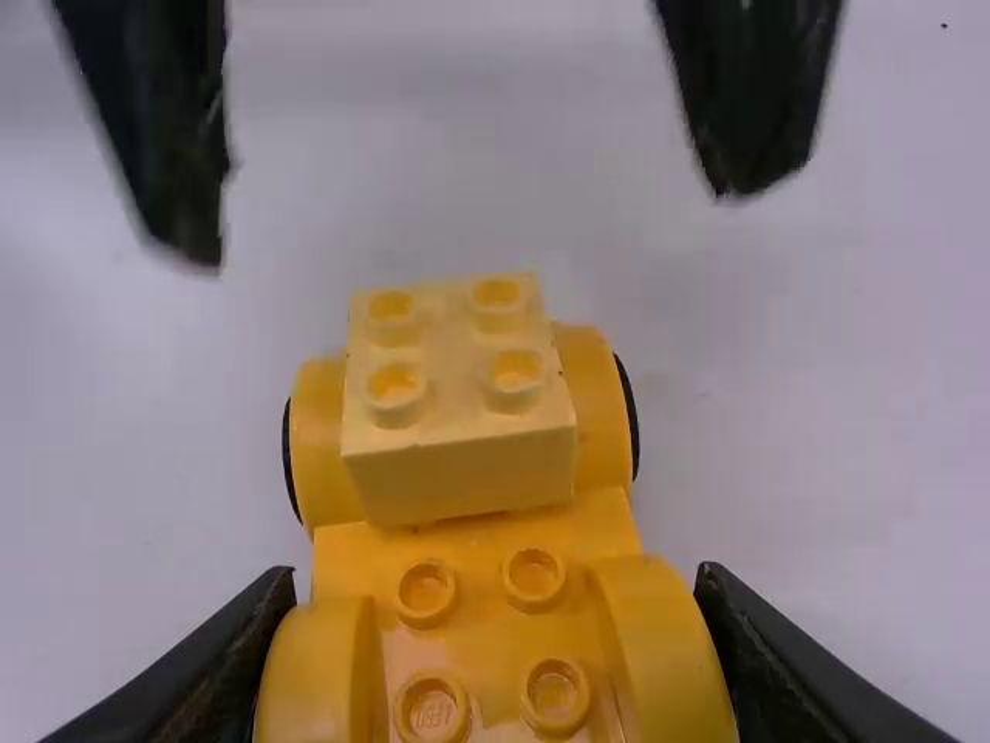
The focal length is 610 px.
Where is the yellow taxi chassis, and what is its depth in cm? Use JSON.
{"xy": [472, 542], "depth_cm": 9.3}
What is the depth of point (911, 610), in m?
0.105
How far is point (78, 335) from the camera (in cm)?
16.3
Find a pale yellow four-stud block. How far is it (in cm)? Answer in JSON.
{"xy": [460, 466], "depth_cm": 8.5}
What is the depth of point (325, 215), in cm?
19.3
